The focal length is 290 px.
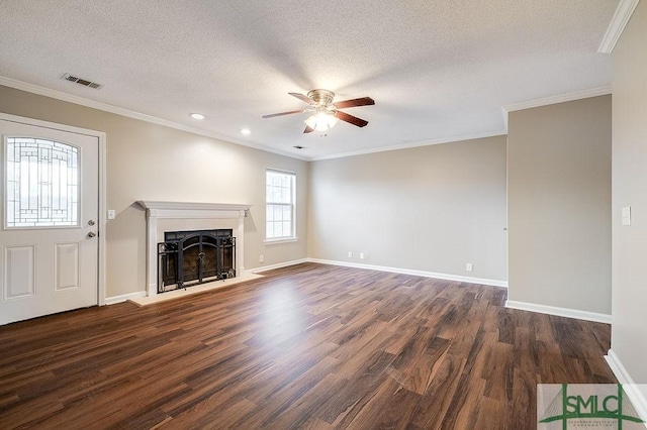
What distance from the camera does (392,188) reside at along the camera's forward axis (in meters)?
5.85

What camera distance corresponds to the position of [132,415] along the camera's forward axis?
167cm

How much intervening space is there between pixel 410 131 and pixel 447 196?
1.40 m

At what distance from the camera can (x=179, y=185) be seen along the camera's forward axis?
4.54 m

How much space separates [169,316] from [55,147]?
7.83ft

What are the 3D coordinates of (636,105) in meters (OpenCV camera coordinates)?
(2.03, -0.71, 1.85)

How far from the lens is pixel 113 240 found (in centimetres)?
381

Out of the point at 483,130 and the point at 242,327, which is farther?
the point at 483,130

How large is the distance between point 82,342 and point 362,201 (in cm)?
499

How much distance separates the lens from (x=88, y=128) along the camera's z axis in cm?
357

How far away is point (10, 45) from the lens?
2.37 meters

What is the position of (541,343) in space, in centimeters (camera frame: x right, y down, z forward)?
(201, 119, 263)

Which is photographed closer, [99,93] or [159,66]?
[159,66]

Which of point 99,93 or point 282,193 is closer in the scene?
point 99,93

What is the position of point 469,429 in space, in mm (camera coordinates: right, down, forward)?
(803, 1181, 1567)

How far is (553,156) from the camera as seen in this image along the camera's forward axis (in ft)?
11.1

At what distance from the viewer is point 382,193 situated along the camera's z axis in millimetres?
5992

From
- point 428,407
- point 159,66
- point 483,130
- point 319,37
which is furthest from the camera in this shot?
point 483,130

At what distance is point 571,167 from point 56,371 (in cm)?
531

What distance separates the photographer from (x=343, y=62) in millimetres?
2578

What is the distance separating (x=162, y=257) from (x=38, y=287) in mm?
1325

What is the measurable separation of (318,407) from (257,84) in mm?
2969

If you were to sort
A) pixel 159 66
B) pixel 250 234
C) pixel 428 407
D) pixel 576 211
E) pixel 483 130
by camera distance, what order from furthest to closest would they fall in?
pixel 250 234 → pixel 483 130 → pixel 576 211 → pixel 159 66 → pixel 428 407
